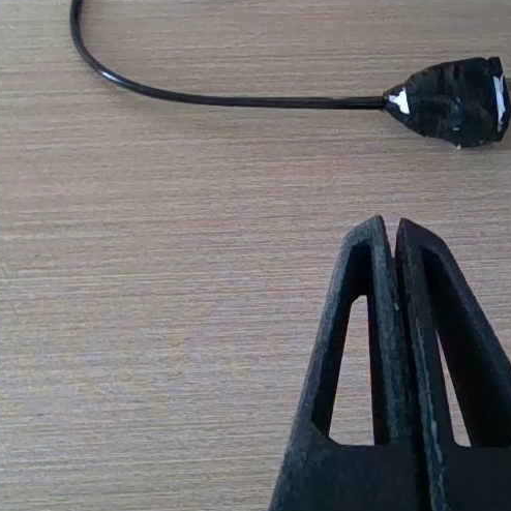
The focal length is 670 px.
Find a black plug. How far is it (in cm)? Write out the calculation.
Position in the image: (450, 102)
Edge pixels: (455, 61), (470, 146)
Apparent size = √((470 − 455)² + (146 − 61)²) = 86 px
Actual size ≈ 3.3 cm
Depth = focal length × actual size / apparent size = 670 × 3.3 / 86 = 25.7 cm
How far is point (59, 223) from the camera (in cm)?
24.6
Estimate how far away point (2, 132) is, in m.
0.26
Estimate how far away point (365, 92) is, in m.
0.28
